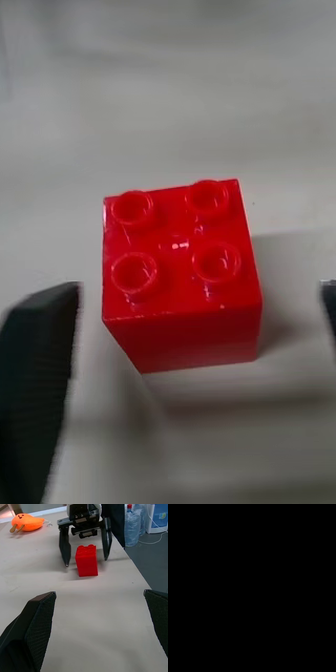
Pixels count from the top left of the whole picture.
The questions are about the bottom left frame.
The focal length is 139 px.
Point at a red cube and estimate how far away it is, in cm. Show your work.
Position in the image: (86, 562)
Endpoints: (85, 546), (87, 576)
Span in pixels = sqrt((87 - 85)^2 + (576 - 546)^2) = 30 px
True span: about 4.9 cm
Distance from the camera = focal length * true span / span in pixels = 139 * 4.9 / 30 = 22.7 cm
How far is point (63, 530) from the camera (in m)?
0.26
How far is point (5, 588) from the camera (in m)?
0.23
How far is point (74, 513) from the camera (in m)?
0.23
